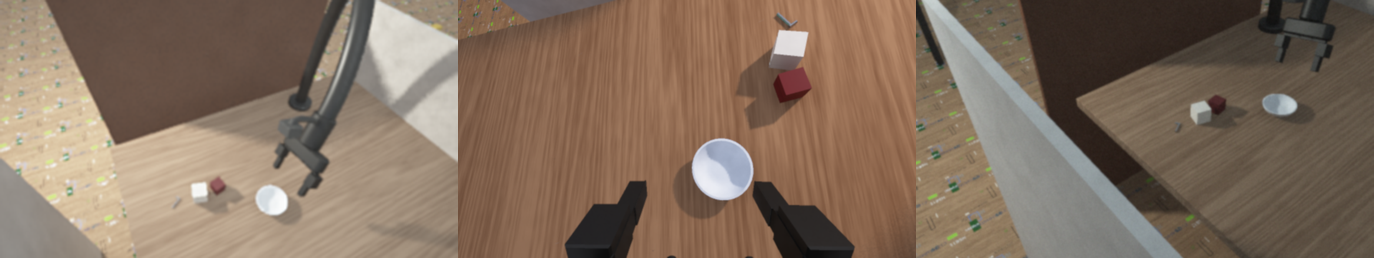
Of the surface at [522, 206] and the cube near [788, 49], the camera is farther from the surface at [522, 206].
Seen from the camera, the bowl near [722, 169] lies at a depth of 27.3 cm.
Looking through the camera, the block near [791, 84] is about 24.7 cm away.
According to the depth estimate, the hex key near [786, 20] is 29.7 cm from the camera.
